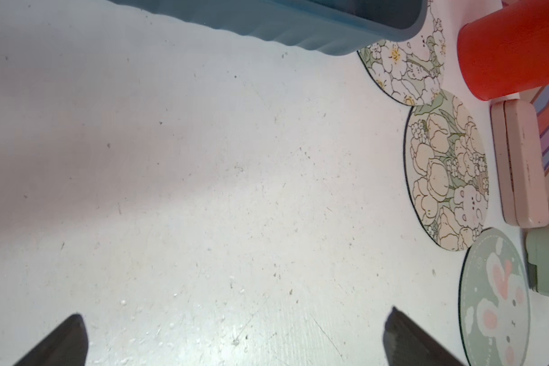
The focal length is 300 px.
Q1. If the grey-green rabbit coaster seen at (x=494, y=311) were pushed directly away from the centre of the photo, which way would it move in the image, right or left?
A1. Right

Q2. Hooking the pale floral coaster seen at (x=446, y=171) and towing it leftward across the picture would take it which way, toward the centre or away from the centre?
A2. Toward the centre

